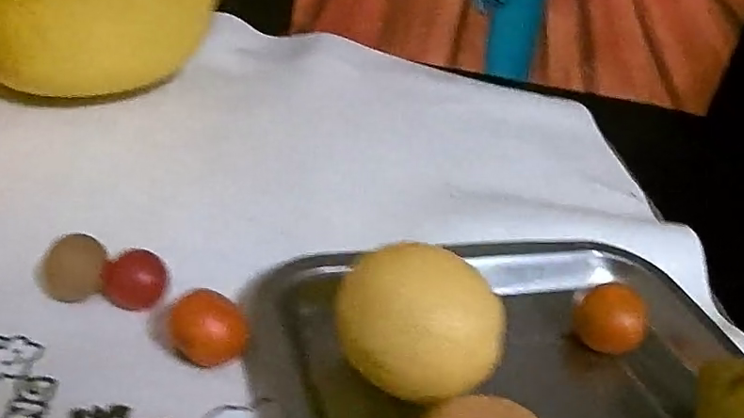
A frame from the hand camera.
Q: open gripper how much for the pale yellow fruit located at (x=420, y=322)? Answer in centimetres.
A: Around 5.9 cm.
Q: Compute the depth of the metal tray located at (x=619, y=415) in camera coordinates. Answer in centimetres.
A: Around 27.4 cm.
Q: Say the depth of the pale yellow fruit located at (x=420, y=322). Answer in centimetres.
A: Around 22.9 cm.
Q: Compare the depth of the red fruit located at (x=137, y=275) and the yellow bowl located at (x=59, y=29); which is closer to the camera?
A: The red fruit.
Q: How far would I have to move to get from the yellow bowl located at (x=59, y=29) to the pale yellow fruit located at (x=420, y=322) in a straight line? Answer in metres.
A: Around 0.276 m.
